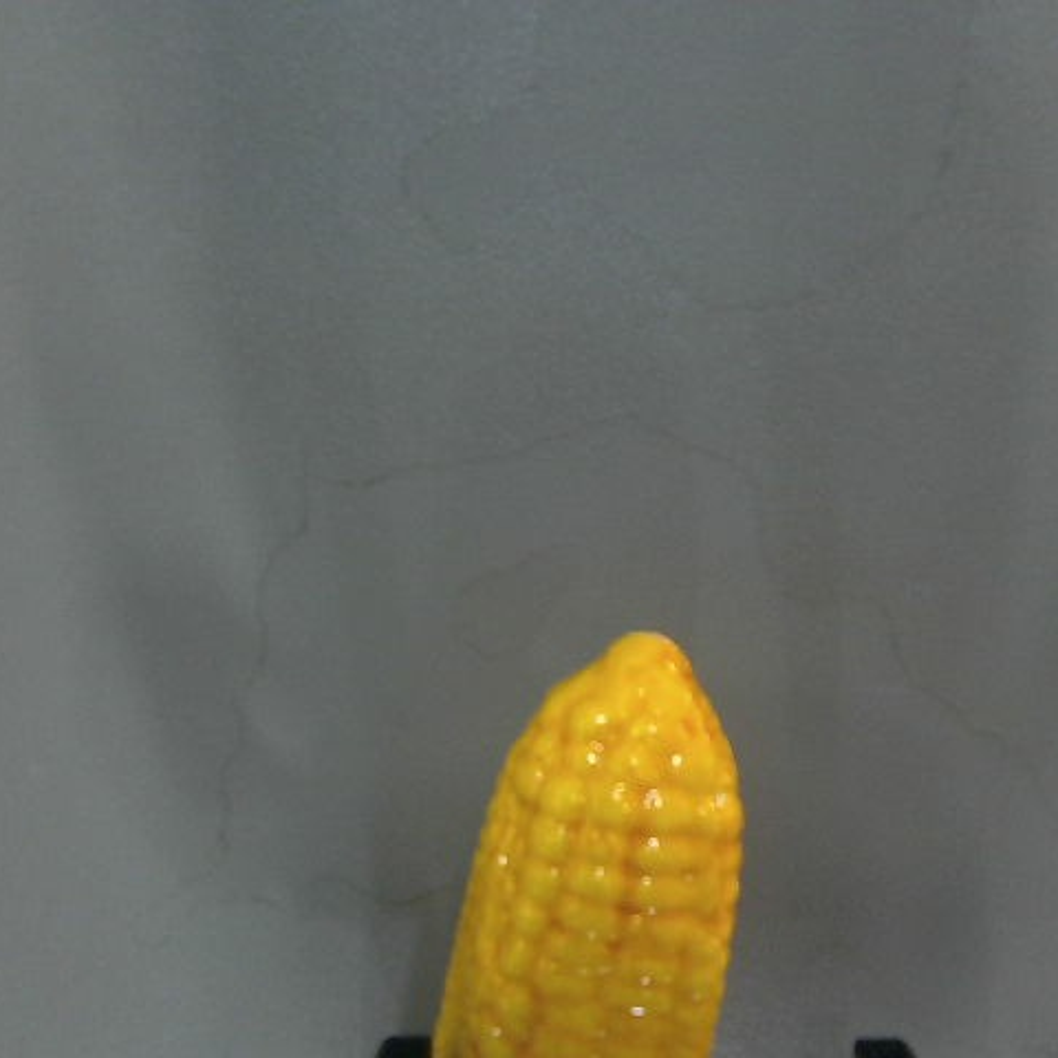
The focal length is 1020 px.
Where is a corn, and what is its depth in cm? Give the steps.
Pixel: (598, 920)
Edge pixels: (484, 833), (737, 883)
Apparent size = √((737 − 484)² + (883 − 833)²) = 258 px
True size ≈ 3.4 cm
Distance from the camera = focal length × true size / apparent size = 1020 × 3.4 / 258 = 13.4 cm
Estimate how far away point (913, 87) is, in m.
0.142
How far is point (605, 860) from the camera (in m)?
0.126
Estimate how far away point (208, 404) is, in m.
0.151
